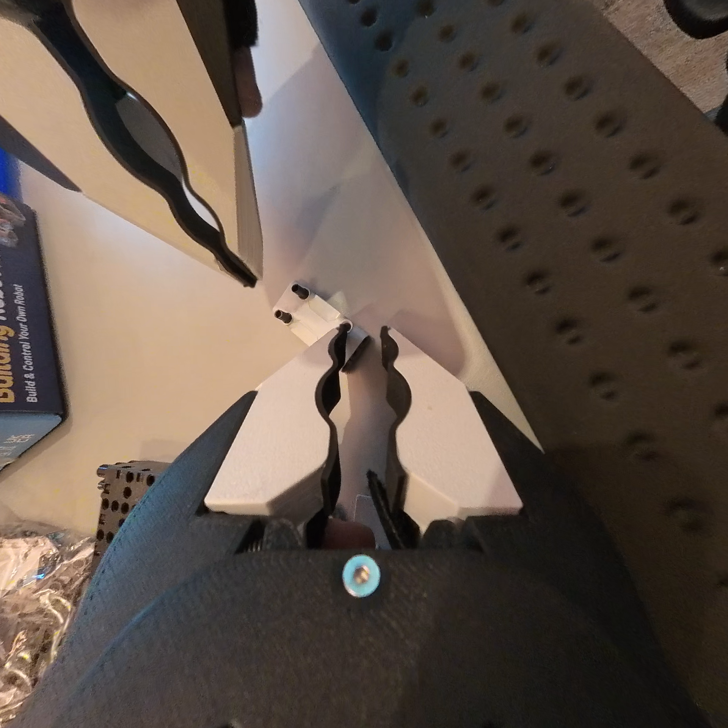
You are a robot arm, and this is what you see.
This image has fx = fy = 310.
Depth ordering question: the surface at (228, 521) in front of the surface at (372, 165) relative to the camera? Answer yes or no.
Yes
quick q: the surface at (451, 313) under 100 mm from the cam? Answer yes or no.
No
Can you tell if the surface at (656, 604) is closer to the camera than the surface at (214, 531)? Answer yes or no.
No
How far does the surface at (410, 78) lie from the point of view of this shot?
149 mm
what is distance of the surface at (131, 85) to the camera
85 mm
